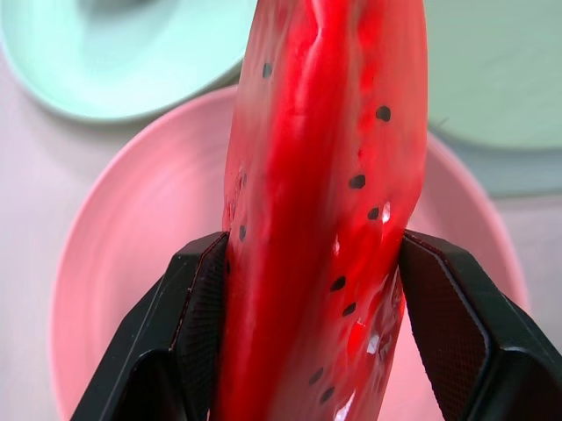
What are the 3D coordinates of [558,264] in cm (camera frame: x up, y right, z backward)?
(-2.0, 10.4, -12.7)

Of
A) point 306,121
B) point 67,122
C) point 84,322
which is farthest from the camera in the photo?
point 67,122

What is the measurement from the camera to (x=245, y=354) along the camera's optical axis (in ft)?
0.236

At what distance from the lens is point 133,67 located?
19.0cm

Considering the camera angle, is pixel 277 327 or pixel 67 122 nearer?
pixel 277 327

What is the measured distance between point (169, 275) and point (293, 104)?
0.044 m

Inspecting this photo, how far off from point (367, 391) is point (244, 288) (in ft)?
0.166

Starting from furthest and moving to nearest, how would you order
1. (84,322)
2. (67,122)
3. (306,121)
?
(67,122) > (84,322) > (306,121)

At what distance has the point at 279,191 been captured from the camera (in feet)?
0.217

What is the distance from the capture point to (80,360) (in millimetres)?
161

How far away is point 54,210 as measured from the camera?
19.4cm

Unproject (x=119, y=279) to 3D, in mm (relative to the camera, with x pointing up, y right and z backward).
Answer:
(-34, -81, -171)

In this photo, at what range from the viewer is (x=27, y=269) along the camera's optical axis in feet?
0.627

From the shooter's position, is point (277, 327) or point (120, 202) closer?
point (277, 327)

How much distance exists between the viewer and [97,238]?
171 mm

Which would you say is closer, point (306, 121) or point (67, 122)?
point (306, 121)

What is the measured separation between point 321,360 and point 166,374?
3.5 centimetres

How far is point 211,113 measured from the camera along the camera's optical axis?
158 mm

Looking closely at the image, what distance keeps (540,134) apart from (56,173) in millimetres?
240

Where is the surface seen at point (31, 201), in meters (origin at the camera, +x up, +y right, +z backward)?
(0.006, -0.146, -0.199)

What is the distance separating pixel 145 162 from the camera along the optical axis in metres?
0.169

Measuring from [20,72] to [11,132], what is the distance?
39mm

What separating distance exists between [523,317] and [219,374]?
62mm
